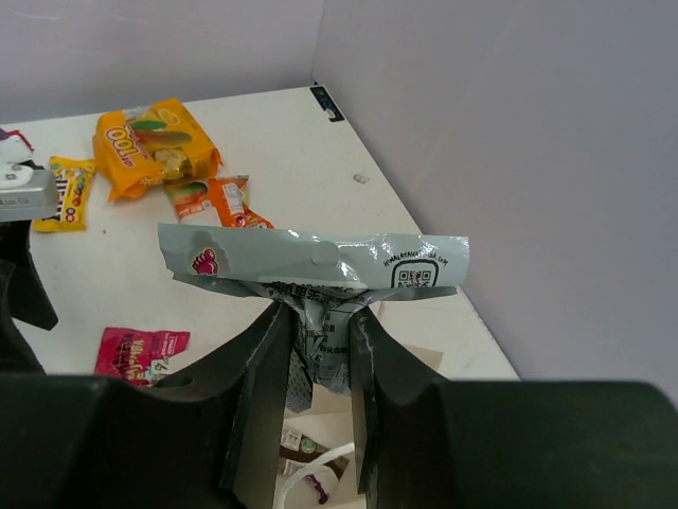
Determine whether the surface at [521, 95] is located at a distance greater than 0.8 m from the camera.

no

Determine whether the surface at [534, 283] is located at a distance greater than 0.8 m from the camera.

no

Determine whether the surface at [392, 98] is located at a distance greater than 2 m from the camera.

no

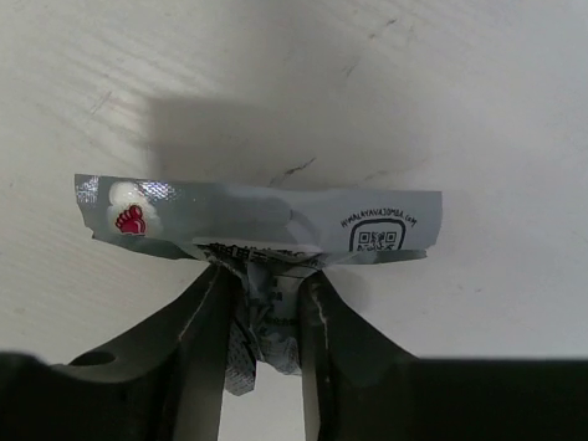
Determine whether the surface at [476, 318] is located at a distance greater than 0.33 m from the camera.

no

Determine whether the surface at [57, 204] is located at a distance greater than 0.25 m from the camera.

no

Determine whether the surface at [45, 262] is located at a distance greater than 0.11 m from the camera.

yes

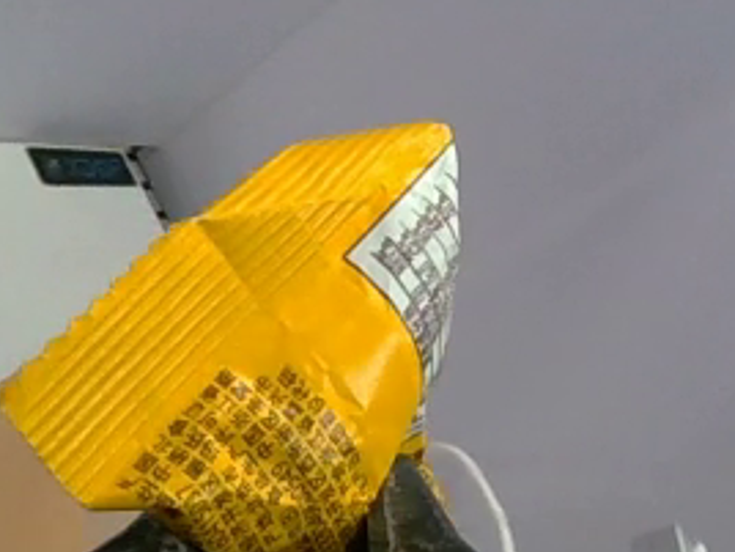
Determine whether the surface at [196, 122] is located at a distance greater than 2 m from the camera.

no

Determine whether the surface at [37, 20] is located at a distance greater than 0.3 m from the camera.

yes

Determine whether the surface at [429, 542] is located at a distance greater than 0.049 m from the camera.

yes

